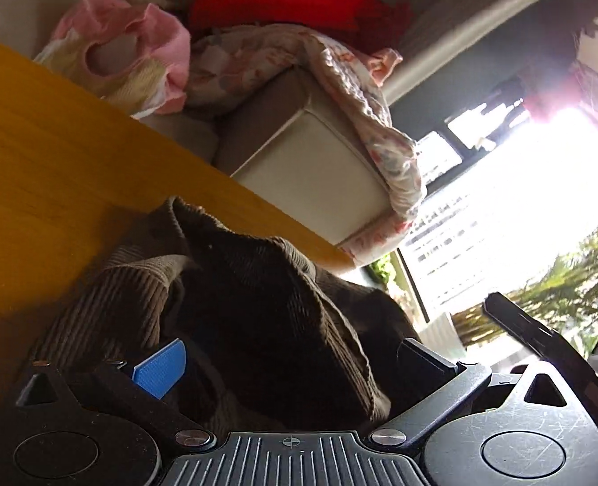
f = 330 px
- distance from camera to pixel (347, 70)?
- 23.8 inches.
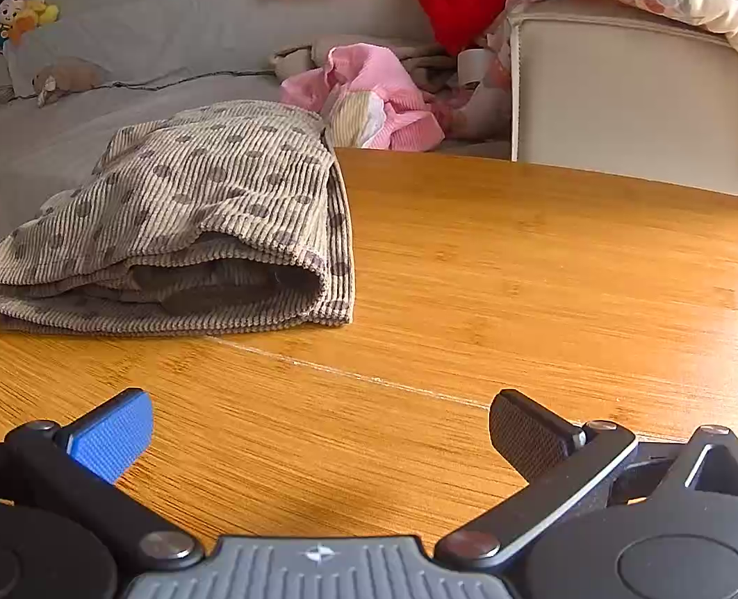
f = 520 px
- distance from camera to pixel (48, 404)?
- 7.8 inches.
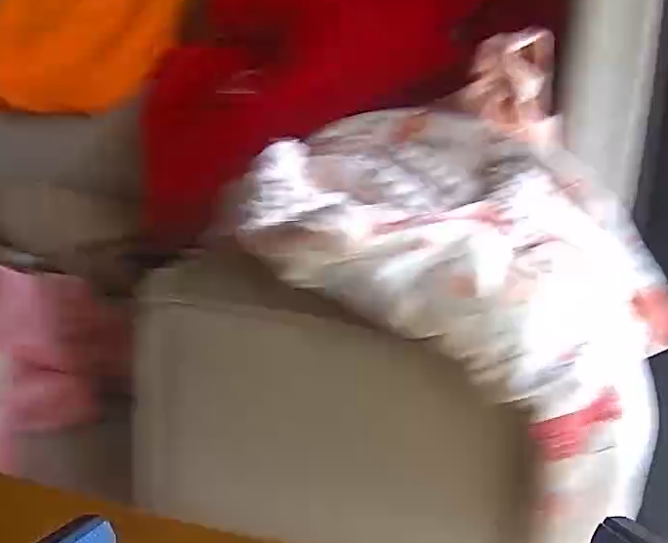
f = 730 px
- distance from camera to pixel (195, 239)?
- 33.0 inches.
